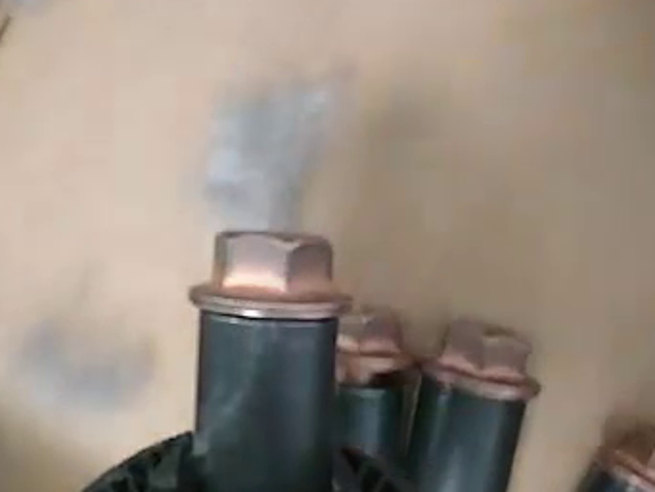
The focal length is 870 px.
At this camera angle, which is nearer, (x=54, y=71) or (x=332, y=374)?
(x=332, y=374)

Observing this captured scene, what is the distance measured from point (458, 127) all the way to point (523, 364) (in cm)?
4.6

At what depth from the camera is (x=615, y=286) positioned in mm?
161

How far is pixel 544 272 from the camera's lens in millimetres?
162

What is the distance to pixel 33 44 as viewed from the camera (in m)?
0.174

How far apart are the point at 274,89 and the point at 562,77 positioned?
5.3 centimetres

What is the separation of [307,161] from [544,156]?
0.144ft

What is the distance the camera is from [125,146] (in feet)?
0.569

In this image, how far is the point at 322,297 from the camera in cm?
11.6

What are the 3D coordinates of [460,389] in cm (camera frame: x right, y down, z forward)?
(2.3, 2.5, 15.2)

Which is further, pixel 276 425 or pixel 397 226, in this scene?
pixel 397 226

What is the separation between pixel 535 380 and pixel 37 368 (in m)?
0.098

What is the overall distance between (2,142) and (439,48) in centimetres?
8.9

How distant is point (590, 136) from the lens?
161 mm

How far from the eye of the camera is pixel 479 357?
0.153 metres

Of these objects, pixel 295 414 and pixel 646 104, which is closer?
pixel 295 414

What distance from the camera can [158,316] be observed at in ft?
0.563

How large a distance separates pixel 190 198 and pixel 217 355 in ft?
0.210

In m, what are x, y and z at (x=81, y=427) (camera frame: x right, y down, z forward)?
(-0.050, 0.037, 0.172)

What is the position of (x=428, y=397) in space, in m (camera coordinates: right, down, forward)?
(0.018, 0.027, 0.155)

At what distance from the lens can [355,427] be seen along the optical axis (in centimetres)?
15.2
